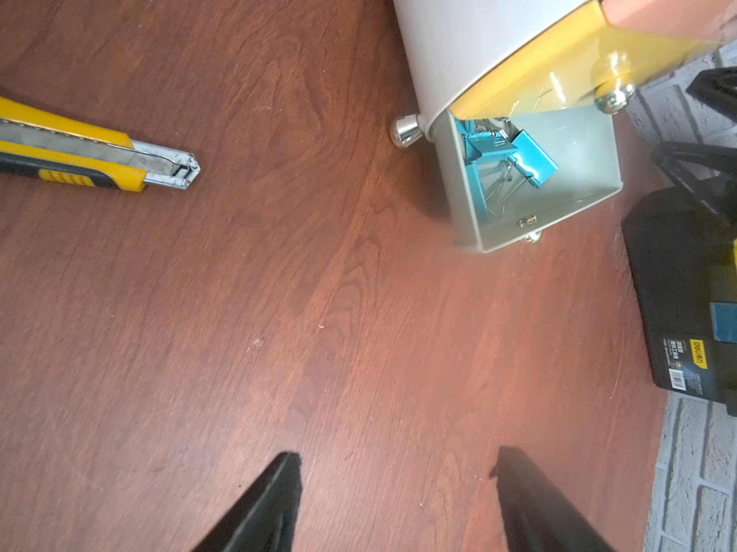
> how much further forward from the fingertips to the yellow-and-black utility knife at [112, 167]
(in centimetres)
Still 10.4cm.
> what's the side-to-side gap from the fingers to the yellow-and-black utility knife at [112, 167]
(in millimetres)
That's 149mm to the left.
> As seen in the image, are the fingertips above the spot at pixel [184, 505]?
Yes.
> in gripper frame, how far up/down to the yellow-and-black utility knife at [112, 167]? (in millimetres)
Move the gripper 66mm up.
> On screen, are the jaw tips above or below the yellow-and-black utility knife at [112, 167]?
In the picture, the jaw tips are below the yellow-and-black utility knife at [112, 167].
